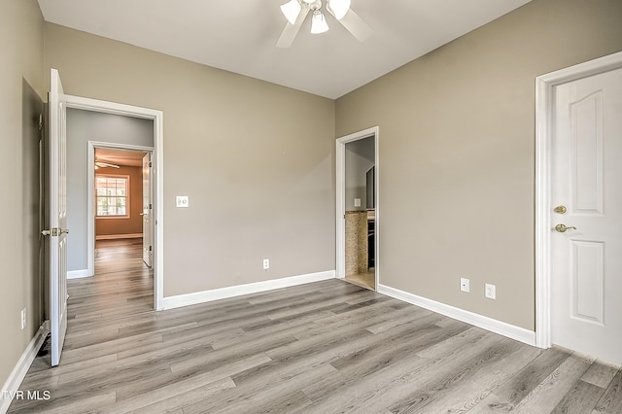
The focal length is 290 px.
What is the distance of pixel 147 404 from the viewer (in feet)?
5.29

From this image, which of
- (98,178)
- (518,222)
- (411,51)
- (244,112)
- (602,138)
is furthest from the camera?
(98,178)

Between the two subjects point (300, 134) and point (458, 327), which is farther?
point (300, 134)

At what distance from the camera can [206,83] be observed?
10.9 feet

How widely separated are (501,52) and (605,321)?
7.07 ft

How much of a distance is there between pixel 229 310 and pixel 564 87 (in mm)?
3474

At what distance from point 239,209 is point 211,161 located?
0.65 m

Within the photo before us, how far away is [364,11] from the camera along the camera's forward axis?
238 centimetres

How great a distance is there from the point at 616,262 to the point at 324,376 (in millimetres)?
2093

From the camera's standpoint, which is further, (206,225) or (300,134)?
(300,134)

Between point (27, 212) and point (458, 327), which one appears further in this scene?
point (458, 327)

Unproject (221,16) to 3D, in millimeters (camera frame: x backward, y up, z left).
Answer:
(-2426, 1588, 748)

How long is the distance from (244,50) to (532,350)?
3639 mm

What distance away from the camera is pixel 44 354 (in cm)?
213

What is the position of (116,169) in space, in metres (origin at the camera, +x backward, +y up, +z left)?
(-9.66, 1.24, 6.45)

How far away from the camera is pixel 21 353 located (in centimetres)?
187

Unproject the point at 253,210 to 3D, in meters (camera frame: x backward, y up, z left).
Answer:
(-3.65, -0.04, 0.72)

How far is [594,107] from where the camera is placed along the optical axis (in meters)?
2.02

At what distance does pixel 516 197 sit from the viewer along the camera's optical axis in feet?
7.72

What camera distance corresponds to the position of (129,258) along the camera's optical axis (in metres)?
6.05

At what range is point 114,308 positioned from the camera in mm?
3104

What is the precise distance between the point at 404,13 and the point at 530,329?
8.91 feet

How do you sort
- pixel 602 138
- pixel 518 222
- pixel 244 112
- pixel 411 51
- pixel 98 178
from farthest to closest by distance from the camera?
pixel 98 178, pixel 244 112, pixel 411 51, pixel 518 222, pixel 602 138
